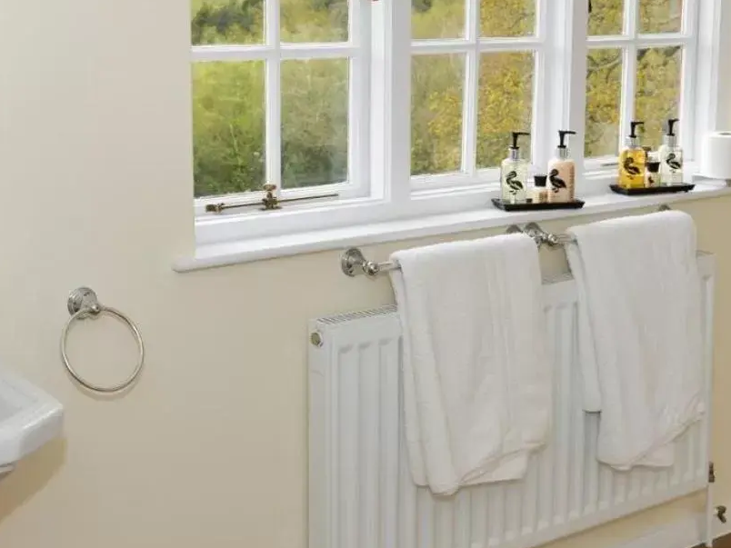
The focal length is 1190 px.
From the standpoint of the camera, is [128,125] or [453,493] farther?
[453,493]

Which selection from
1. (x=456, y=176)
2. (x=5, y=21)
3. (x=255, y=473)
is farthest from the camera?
(x=456, y=176)

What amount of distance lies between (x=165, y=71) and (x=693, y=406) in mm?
1551

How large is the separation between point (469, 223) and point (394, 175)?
195mm

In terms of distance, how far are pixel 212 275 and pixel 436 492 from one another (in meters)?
0.66

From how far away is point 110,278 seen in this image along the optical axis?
2126 mm

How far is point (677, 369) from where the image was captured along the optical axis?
9.57 ft

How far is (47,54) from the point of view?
1967 mm

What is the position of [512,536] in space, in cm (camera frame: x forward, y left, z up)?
(280, -32, -58)

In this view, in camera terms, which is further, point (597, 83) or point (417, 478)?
point (597, 83)

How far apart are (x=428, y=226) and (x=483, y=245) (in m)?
0.13

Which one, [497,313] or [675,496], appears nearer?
[497,313]

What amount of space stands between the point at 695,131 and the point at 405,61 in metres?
1.08

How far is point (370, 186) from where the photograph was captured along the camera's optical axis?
2697 mm

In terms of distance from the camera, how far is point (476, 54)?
283cm

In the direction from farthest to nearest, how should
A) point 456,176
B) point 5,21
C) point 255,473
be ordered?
point 456,176
point 255,473
point 5,21

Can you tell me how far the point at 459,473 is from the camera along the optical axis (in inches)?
99.7

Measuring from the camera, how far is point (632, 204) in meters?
2.98

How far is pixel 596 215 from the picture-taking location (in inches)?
116

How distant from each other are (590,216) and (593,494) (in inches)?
25.7

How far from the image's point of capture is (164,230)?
2184 mm

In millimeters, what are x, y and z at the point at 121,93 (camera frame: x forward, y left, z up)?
(2075, 434, 322)

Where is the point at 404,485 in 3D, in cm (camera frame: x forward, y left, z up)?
(256, -8, -44)
